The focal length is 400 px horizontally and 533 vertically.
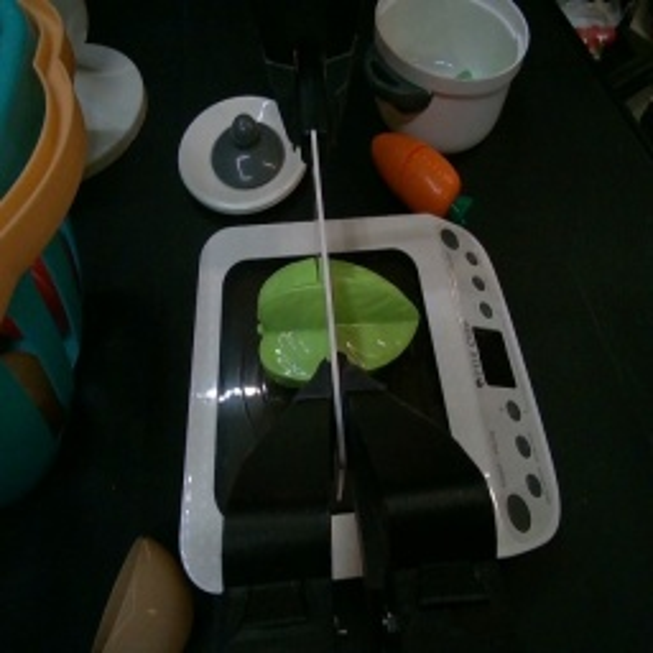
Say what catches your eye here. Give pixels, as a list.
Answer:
- round lid (243, 154)
- starfruit (360, 309)

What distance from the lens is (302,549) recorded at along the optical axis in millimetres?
71

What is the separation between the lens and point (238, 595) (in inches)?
2.77

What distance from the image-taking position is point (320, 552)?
71 millimetres

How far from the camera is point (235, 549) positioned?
0.231ft
